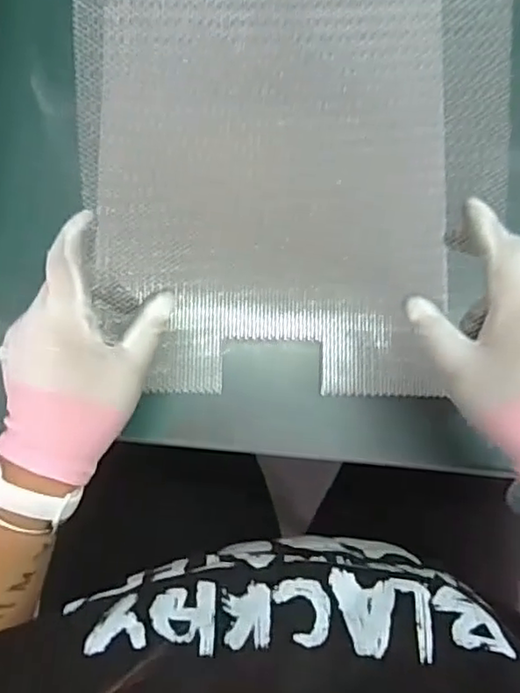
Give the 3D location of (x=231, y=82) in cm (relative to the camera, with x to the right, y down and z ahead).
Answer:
(-1.9, -16.8, 41.6)

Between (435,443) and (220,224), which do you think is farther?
(435,443)

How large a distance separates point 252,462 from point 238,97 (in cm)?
46.0

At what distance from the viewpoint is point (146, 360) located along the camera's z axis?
40.4 cm

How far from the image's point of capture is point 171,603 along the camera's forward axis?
12.19 inches

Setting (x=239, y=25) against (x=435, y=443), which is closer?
(x=239, y=25)

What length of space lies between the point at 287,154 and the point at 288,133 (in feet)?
0.044

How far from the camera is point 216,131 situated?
42.0 cm

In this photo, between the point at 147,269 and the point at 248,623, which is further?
the point at 147,269

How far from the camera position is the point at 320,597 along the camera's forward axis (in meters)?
0.320

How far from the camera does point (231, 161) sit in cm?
42.6

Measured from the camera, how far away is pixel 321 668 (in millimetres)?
292

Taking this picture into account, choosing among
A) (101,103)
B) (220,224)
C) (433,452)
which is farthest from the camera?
(433,452)

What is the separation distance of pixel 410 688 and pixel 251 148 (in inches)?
12.63

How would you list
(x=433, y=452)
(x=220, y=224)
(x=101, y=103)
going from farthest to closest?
(x=433, y=452) > (x=220, y=224) > (x=101, y=103)

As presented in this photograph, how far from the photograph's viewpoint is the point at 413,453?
51.1 centimetres

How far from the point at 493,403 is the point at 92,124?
29.0cm

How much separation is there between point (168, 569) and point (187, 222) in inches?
8.48

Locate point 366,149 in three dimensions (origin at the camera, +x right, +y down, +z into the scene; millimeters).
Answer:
(69, -129, 431)

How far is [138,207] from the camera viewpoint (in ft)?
1.349

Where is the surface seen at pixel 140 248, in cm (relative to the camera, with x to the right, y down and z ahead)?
(-7.7, -6.3, 41.5)

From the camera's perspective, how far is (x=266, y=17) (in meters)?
0.412

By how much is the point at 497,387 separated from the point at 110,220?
9.98 inches
